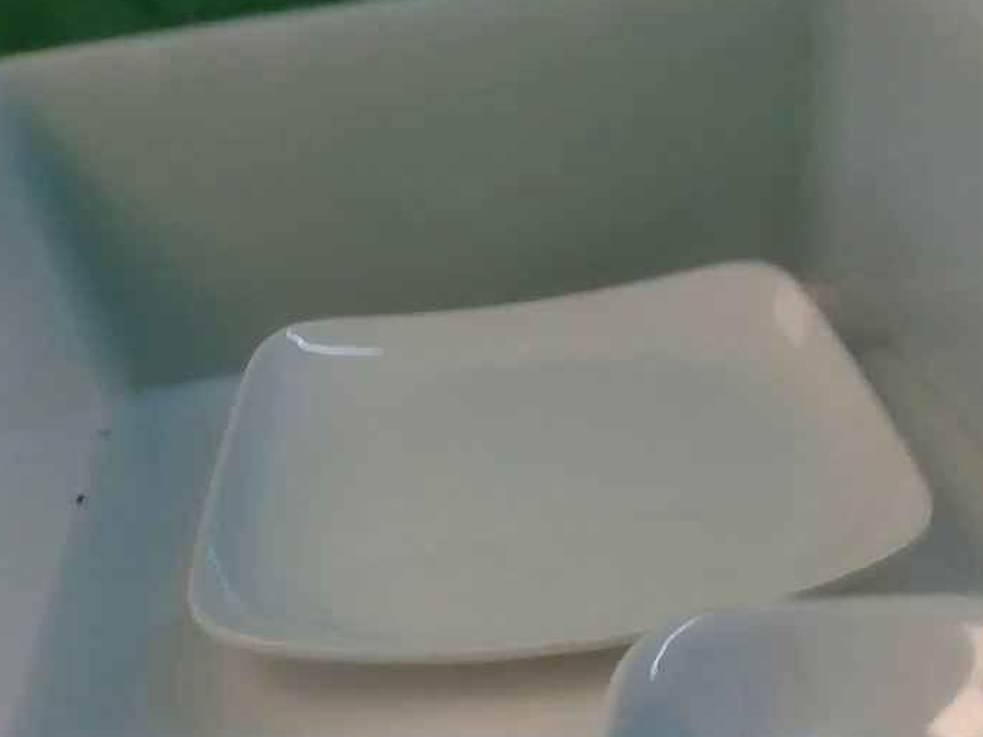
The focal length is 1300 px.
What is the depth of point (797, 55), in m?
0.567
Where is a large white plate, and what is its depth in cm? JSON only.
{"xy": [535, 476], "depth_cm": 47.7}
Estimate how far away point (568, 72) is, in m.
0.559
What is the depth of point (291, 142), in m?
0.559
